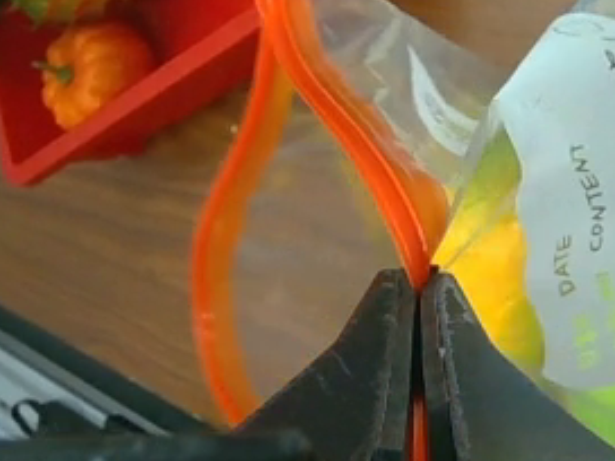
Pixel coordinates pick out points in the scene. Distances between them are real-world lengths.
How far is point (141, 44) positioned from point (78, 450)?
0.58 metres

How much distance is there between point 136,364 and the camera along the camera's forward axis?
65.3 centimetres

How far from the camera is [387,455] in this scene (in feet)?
0.25

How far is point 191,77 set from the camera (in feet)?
1.61

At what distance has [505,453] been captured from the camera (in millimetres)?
75

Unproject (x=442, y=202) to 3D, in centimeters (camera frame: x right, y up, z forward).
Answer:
(2.2, 0.5, 14.3)

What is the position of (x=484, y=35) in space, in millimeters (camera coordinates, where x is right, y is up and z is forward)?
(91, 100, 442)

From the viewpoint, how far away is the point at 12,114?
601 millimetres

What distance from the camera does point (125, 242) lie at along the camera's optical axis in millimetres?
653

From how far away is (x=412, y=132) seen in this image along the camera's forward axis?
0.15 meters

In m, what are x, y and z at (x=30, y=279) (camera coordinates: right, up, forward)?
(-0.216, -0.037, 0.739)

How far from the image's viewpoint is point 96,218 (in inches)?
26.57

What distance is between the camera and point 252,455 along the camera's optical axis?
3.4 centimetres
